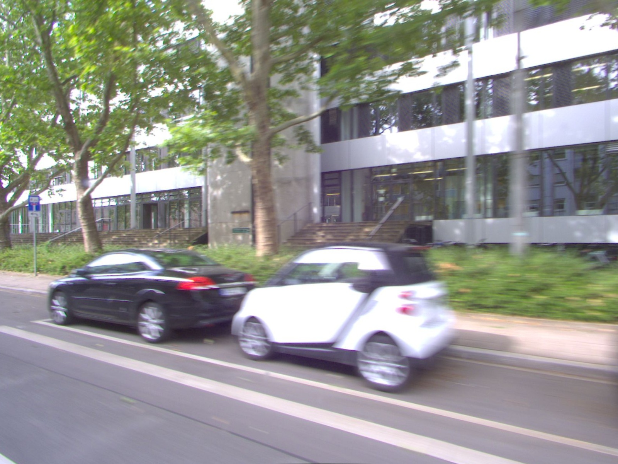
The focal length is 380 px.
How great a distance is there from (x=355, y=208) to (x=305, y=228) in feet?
18.2

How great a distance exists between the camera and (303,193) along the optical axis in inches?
780

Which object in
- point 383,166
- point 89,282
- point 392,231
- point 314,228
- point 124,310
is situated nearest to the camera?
point 124,310

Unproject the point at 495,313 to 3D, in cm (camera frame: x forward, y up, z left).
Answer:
(686, -144, -345)

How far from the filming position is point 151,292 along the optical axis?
594cm

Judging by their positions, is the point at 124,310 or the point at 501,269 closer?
the point at 124,310

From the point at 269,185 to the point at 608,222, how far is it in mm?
15098

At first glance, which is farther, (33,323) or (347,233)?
(347,233)

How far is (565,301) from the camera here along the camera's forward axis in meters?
6.38

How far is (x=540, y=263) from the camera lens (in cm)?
685

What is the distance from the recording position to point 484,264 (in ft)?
24.8

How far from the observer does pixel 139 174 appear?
34.2m

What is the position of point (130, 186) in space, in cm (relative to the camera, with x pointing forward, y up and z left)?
(3492, 397, 1602)

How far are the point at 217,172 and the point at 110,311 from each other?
16.2 m

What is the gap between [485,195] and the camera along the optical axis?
18852 millimetres

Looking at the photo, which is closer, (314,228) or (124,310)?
(124,310)

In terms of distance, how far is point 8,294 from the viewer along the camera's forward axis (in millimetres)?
11616

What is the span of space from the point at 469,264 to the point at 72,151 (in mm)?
18791

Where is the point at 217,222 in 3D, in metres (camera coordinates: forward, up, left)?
(21.95, 0.54, 5.21)

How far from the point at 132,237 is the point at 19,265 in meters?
8.25

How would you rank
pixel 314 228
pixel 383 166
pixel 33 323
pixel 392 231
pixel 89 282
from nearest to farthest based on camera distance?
pixel 89 282, pixel 33 323, pixel 392 231, pixel 314 228, pixel 383 166

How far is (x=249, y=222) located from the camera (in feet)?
67.9

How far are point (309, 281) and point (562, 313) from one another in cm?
447
